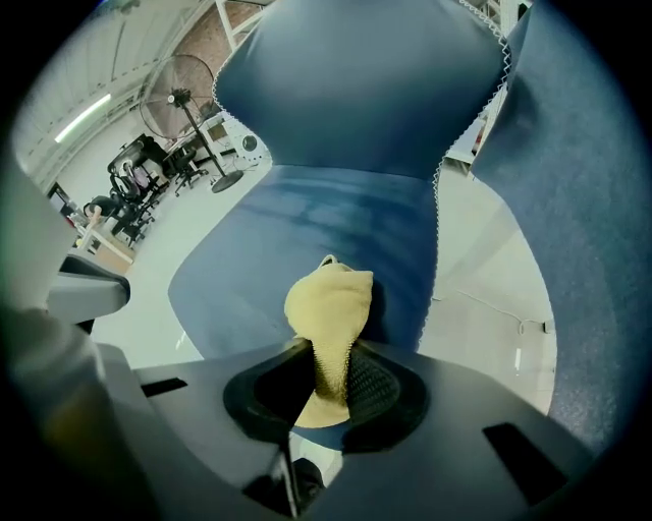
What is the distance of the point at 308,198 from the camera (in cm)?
24.0

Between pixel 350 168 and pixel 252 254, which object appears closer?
pixel 252 254

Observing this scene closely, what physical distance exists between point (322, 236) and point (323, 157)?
0.188 m

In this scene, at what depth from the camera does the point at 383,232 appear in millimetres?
183

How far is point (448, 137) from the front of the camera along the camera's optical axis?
0.150m

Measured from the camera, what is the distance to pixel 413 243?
17.0 centimetres

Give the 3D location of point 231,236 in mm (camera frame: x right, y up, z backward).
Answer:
(-163, 40, -235)

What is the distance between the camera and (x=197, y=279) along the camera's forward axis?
20.6 cm

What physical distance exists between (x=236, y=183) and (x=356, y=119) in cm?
168.2

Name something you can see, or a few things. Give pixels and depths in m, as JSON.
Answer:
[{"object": "seat", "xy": [327, 214], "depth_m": 0.213}]

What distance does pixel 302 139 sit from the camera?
0.823 ft

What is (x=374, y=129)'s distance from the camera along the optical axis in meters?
0.190

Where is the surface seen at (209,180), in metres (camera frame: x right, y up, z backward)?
(-1.678, 1.130, -1.710)

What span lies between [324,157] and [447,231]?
28.85 inches

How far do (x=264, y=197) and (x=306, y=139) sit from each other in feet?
0.456

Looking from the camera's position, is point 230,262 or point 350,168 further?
point 350,168

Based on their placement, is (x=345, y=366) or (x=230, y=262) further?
(x=230, y=262)

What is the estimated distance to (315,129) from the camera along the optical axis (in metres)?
0.225
